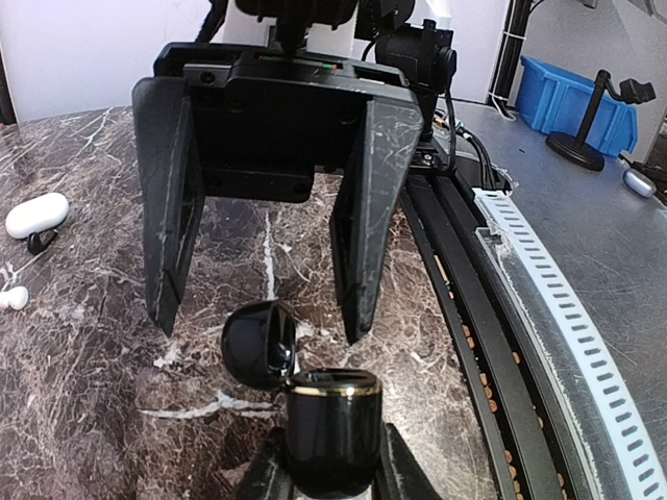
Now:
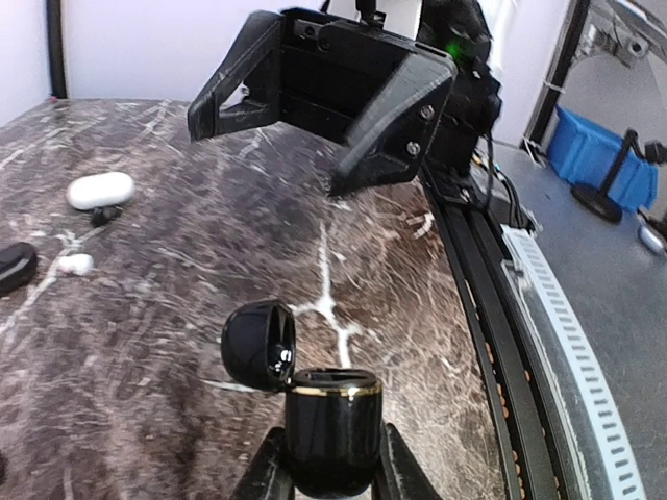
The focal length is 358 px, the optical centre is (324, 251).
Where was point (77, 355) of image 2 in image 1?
[19, 396]
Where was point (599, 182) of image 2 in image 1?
[576, 130]
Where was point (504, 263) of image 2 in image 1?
[479, 230]
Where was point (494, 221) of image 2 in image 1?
[464, 184]
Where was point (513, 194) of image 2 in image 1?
[482, 152]
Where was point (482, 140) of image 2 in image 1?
[441, 99]
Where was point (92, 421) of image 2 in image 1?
[36, 465]
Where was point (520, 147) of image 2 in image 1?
[487, 103]
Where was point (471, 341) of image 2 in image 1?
[445, 326]
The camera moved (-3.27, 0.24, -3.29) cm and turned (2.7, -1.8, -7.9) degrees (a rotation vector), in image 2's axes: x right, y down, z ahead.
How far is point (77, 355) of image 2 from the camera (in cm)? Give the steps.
Same point in image 1: (19, 396)
Lens distortion: too large to triangulate
Depth by eye ≈ 18.2 cm
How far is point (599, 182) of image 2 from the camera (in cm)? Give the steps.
Same point in image 1: (576, 130)
Lens distortion: too large to triangulate
Depth by eye ≈ 53.4 cm
